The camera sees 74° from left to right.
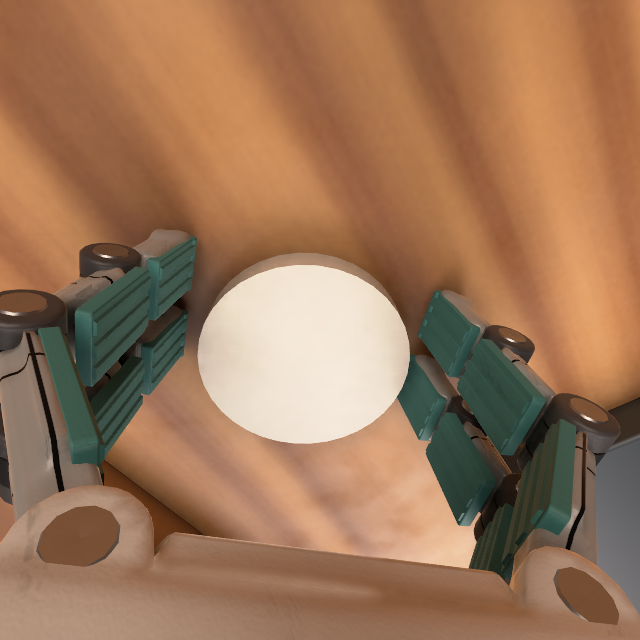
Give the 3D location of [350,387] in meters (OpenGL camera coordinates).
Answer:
(0.011, -0.025, -0.158)

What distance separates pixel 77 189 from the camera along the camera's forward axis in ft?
0.438

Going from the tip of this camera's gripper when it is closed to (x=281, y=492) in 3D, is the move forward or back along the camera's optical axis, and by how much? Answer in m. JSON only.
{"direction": "forward", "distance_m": 0.051}

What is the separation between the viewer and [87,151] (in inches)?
5.06

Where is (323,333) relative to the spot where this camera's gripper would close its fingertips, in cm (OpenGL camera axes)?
(0.6, 0.0, 0.2)

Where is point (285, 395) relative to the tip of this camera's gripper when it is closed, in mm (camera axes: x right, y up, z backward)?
(-8, -23, -10)

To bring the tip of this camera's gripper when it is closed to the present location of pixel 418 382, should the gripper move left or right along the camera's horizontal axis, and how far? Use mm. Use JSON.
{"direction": "right", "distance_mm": 41}

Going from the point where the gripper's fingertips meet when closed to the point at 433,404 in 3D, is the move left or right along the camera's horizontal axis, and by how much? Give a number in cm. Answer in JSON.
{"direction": "right", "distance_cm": 4.3}

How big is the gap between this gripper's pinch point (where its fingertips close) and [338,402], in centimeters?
3.1

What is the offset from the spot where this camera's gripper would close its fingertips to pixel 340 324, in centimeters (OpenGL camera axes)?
(1.2, 0.4, 0.3)

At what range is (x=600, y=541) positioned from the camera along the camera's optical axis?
19.6cm

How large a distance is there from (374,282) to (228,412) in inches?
2.91

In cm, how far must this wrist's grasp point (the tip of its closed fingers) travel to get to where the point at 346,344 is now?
1.5

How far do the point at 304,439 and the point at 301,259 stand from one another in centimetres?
7.4

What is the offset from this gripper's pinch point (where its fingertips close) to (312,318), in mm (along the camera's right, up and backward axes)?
(3, 6, 5)

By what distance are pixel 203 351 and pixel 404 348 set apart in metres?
0.071

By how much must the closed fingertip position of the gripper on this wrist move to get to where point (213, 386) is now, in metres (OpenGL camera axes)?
(-0.034, -0.019, -0.007)

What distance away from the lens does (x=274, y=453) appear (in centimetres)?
18.8

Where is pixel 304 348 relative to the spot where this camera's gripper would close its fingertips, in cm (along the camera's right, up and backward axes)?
(0.0, -0.5, -0.1)

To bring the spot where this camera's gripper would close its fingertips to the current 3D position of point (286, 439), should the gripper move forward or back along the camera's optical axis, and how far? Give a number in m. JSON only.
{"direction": "forward", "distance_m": 0.020}
